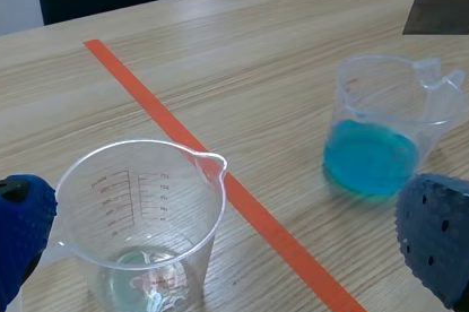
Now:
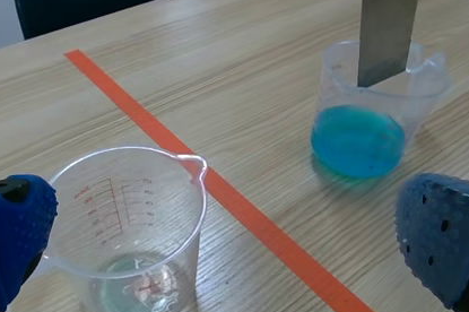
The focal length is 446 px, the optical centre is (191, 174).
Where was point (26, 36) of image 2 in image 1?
[46, 22]
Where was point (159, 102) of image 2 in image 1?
[176, 98]
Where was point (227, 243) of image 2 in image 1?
[237, 244]
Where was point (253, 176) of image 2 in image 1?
[266, 180]
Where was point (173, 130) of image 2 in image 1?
[188, 127]
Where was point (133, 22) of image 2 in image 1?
[154, 16]
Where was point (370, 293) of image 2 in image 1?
[376, 305]
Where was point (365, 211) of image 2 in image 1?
[375, 224]
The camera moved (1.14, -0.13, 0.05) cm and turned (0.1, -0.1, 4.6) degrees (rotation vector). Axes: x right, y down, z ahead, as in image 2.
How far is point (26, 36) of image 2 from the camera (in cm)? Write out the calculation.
In image 1: (46, 22)
Lens distortion: small
With the camera's turn undone = (46, 22) rotated by (-0.1, 0.1, -4.6) degrees = (35, 35)
Disparity in x = 35 - 26 = 9 px, too small to triangulate
Estimated depth ≈ 59.4 cm
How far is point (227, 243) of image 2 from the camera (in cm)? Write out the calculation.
In image 1: (237, 244)
Lens distortion: small
With the camera's turn undone = (237, 244) rotated by (-0.1, 0.1, -4.6) degrees = (243, 241)
Disparity in x = 243 - 227 = 16 px
Pixels from centre = 243 - 191 = 52 px
Depth = (focal length * move right - pixels from centre * move ahead) / disparity = (446 * 1.14 - 52 * 0.05) / 16 = (508.44 - 2.6) / 16 = 505.84 / 16 = 31.6 cm
